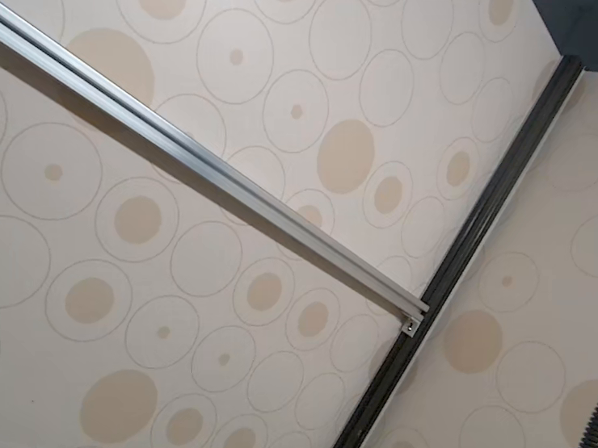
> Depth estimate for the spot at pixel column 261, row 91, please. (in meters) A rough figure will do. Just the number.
0.70
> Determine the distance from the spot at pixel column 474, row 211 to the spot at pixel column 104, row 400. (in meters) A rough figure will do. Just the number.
0.68
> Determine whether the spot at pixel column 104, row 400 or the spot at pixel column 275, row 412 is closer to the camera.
spot at pixel column 104, row 400
